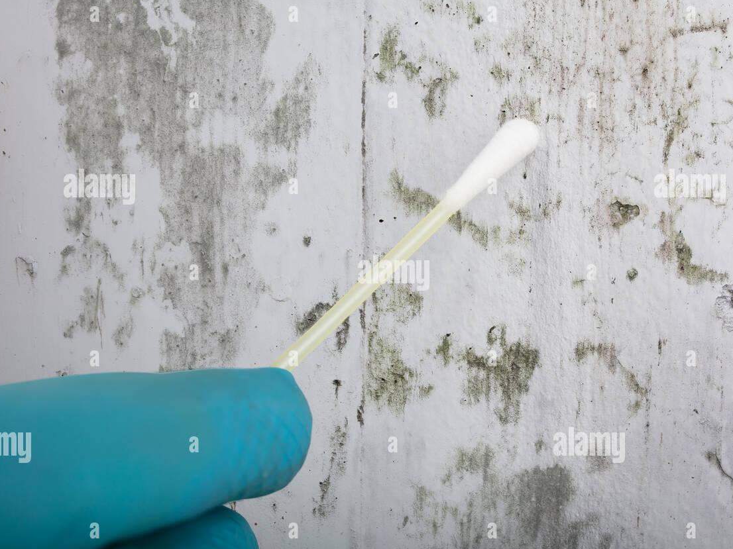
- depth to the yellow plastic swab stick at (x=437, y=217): 11 centimetres
